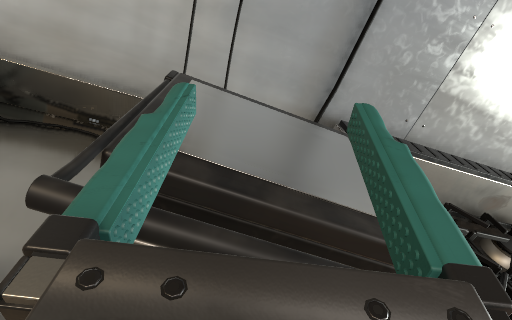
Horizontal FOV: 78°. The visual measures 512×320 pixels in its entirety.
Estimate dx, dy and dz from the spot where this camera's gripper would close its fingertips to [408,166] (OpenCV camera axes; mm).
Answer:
(47, 30, -51)

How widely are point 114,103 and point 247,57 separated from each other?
31.9 cm

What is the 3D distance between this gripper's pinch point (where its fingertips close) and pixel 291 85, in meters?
0.632

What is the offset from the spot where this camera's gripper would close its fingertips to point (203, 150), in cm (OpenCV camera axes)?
(-6.9, 1.7, 19.2)

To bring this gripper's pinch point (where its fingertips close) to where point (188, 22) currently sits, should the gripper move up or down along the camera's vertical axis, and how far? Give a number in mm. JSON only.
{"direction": "up", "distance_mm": 263}

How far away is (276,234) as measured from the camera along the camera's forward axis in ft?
1.137

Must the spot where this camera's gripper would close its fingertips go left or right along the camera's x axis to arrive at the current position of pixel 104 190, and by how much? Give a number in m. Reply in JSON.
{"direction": "left", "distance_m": 0.052}

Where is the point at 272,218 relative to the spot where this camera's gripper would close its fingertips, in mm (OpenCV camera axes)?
(8, 89, 166)

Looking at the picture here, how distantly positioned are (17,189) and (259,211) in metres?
0.425

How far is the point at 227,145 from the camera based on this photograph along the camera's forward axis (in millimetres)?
389

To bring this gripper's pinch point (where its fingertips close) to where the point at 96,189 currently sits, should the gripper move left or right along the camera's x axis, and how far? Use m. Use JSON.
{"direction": "left", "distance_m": 0.055}

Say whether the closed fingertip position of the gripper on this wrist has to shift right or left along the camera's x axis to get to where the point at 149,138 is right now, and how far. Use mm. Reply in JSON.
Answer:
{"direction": "left", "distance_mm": 47}

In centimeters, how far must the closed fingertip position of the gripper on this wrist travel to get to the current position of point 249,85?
61.2

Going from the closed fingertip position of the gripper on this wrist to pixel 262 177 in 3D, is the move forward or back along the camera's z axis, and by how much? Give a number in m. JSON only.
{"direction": "forward", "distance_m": 0.189}

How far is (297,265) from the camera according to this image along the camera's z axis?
6.3 cm

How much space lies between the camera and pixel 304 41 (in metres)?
0.720

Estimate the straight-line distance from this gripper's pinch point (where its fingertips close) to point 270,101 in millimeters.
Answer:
634

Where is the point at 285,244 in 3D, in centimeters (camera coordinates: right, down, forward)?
(3.3, 9.5, 35.3)

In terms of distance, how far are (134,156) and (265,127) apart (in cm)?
38.4

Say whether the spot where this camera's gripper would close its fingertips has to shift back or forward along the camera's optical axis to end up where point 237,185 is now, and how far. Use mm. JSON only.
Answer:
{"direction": "forward", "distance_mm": 163}
